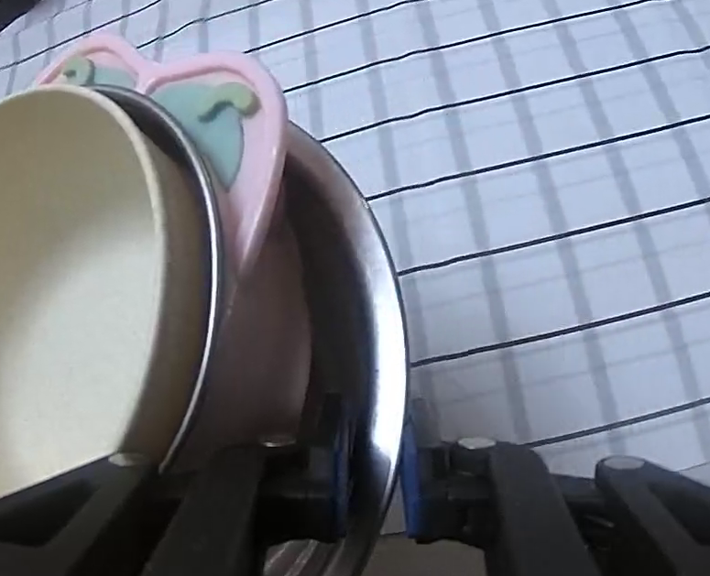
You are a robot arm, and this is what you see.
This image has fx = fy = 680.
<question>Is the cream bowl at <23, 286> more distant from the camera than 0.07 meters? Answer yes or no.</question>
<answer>yes</answer>
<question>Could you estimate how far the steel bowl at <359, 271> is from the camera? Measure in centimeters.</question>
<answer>13.6</answer>
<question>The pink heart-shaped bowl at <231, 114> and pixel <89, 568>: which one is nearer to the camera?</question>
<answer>pixel <89, 568></answer>
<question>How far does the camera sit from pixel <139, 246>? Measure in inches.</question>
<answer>6.2</answer>
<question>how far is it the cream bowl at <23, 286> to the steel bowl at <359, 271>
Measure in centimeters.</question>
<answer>9.3</answer>
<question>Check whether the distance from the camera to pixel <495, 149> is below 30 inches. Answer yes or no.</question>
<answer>yes</answer>
